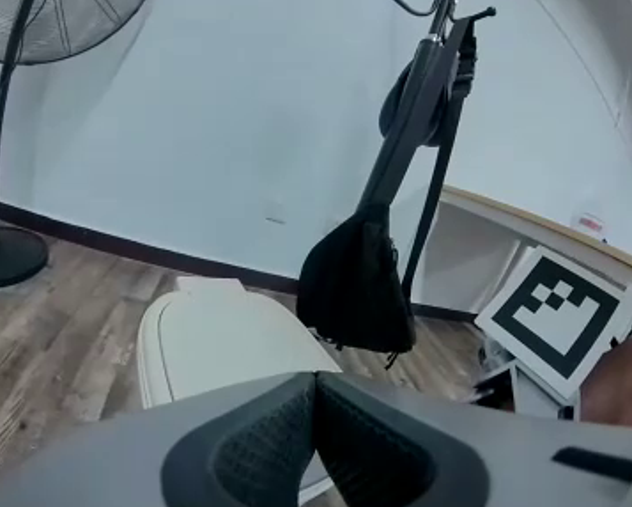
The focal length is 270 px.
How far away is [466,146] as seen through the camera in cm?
129.5

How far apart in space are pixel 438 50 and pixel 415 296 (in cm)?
140.9

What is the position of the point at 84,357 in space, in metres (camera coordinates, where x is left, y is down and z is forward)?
(0.611, 0.283, 0.559)

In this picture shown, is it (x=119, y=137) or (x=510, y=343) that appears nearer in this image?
(x=510, y=343)

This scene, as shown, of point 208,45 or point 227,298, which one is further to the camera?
point 208,45

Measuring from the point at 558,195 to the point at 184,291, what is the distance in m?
2.573

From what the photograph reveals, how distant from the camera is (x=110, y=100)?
0.792m

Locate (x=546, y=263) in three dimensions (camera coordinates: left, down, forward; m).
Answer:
(-0.132, 0.007, 0.127)

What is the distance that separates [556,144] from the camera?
4.914 feet

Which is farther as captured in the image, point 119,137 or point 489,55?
point 489,55

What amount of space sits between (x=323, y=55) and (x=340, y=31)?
0.467 feet

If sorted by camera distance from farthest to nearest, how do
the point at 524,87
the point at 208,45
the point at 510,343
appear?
the point at 524,87
the point at 208,45
the point at 510,343

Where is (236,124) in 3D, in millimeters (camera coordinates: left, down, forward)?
(317, -509, 976)

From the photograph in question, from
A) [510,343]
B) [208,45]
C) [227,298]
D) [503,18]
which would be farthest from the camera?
[503,18]

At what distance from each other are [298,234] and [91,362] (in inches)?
36.34

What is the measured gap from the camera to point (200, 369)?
243 mm

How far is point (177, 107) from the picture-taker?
2.904ft

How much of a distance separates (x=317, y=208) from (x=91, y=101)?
1.056m

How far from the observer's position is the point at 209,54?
0.836m

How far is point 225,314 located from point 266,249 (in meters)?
0.885

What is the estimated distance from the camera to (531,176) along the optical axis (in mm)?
1528

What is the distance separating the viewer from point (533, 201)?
1.622 meters

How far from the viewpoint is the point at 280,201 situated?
1.148 m
